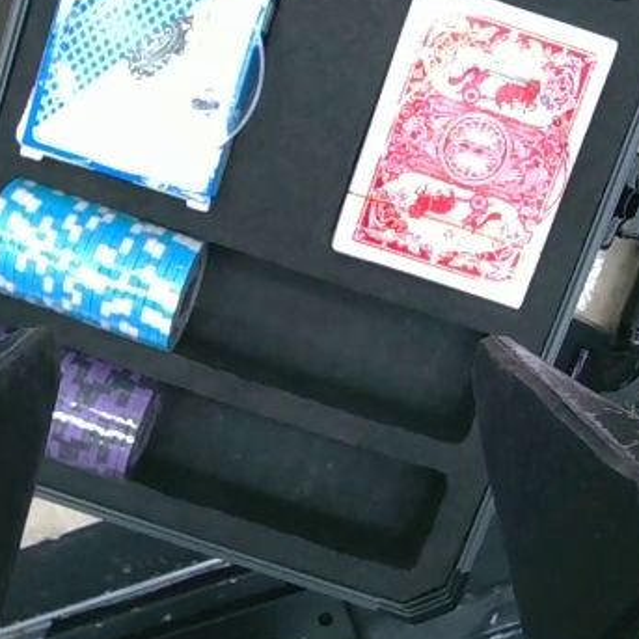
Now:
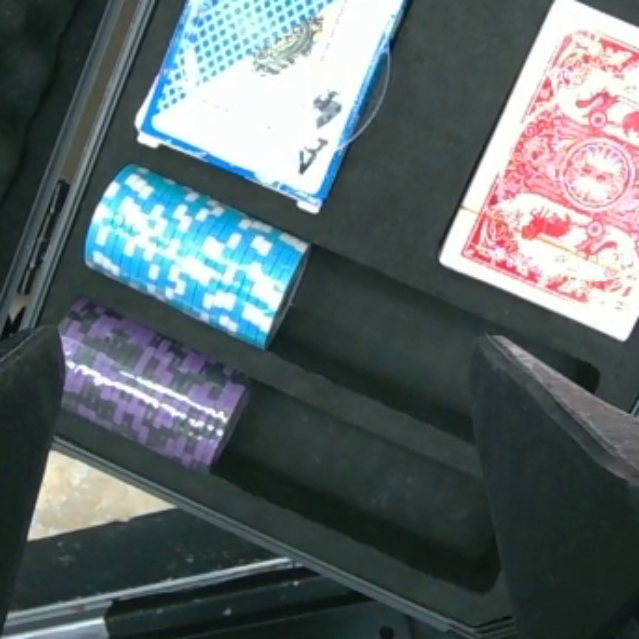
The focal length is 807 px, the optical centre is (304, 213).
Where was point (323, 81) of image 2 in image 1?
[199, 79]
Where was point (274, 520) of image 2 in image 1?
[198, 520]
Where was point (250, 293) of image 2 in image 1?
[147, 297]
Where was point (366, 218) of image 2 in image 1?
[256, 212]
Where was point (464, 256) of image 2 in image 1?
[356, 240]
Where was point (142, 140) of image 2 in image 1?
[25, 153]
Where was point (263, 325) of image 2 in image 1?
[163, 327]
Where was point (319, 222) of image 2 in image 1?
[211, 220]
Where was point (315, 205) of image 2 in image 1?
[204, 203]
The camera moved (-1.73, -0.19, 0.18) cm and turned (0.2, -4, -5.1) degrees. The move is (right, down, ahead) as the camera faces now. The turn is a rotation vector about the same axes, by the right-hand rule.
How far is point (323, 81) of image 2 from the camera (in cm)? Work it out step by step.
In image 1: (199, 79)
Lens distortion: small
Corrected for the turn = (199, 79) rotated by (-0.2, 4, 5.1) degrees = (268, 76)
Shift in x = 268 - 323 = -55 px
Pixels from centre = 268 - 304 = -36 px
Depth = (focal length × move right - pixels from centre × move ahead) / shift = (807 × (-1.73) - (-36) × 0.18) / (-55) = (-1396.11 - (-6.48)) / (-55) = -1389.63 / (-55) = 25.3 cm
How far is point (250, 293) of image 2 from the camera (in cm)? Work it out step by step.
In image 1: (147, 297)
Lens distortion: small
Corrected for the turn = (147, 297) rotated by (-0.2, 4, 5.1) degrees = (198, 287)
Shift in x = 198 - 250 = -52 px
Pixels from centre = 198 - 304 = -106 px
Depth = (focal length × move right - pixels from centre × move ahead) / shift = (807 × (-1.73) - (-106) × 0.18) / (-52) = (-1396.11 - (-19.08)) / (-52) = -1377.03 / (-52) = 26.5 cm
